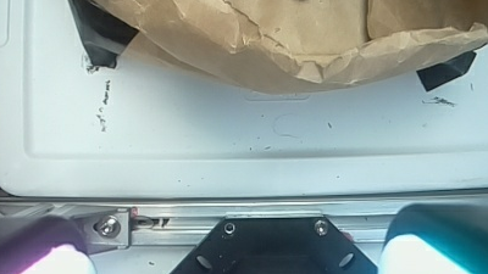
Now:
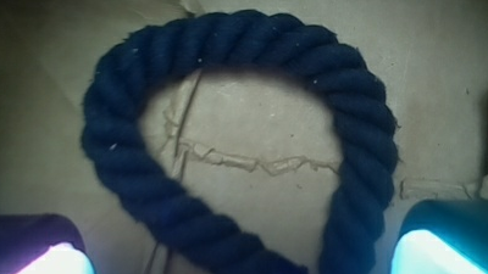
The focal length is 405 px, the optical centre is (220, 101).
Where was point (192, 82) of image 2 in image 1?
out of view
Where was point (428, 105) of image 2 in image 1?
out of view
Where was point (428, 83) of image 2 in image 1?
out of view
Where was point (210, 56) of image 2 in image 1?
out of view
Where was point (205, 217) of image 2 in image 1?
out of view
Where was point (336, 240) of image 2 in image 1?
out of view
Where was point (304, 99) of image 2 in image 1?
out of view
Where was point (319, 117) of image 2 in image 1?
out of view
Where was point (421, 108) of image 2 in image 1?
out of view
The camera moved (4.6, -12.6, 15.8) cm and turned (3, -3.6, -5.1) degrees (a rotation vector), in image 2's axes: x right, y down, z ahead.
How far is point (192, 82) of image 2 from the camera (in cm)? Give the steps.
In image 1: out of view, so can't triangulate
Depth by eye ≈ 13.7 cm
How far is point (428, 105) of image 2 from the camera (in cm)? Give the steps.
In image 1: out of view, so can't triangulate
Depth by eye ≈ 13.4 cm
